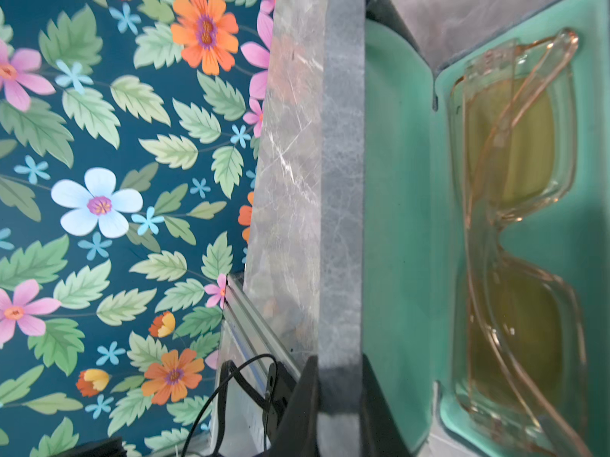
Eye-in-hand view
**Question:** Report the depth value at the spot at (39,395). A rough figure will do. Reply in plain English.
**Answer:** I'd estimate 38 centimeters.

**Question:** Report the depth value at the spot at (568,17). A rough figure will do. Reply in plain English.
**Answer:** I'd estimate 9 centimeters.

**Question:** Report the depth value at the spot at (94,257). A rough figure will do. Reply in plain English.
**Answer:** I'd estimate 39 centimeters.

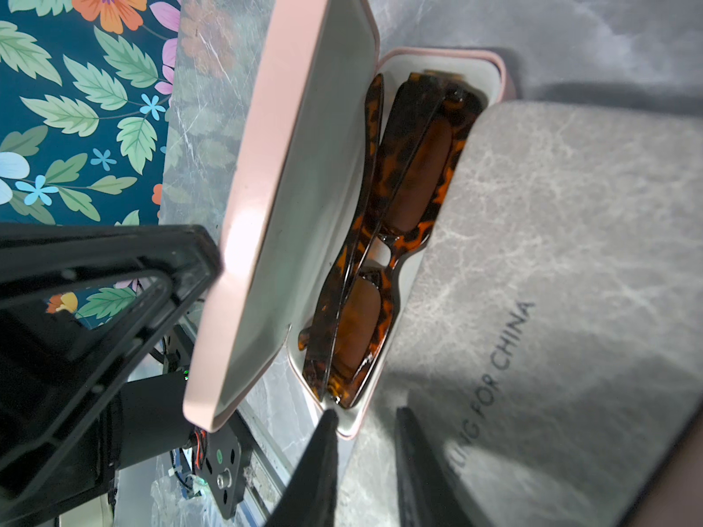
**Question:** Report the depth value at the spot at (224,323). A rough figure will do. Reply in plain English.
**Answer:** I'd estimate 10 centimeters.

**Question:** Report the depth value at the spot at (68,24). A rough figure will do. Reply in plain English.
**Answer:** I'd estimate 38 centimeters.

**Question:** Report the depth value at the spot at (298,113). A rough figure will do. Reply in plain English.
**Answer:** I'd estimate 8 centimeters.

